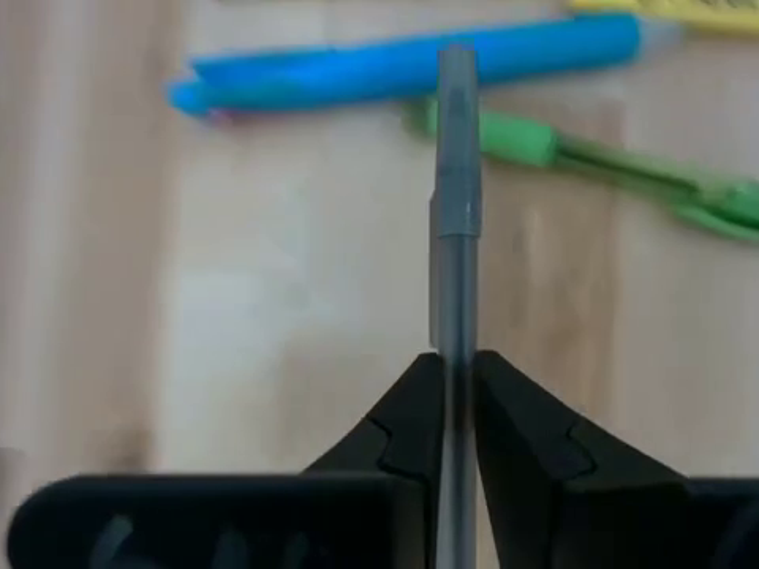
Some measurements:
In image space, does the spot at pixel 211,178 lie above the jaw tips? yep
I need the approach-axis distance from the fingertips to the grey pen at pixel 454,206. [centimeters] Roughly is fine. around 1 cm
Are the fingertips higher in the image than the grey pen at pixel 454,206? nope
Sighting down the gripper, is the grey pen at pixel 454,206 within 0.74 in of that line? nope
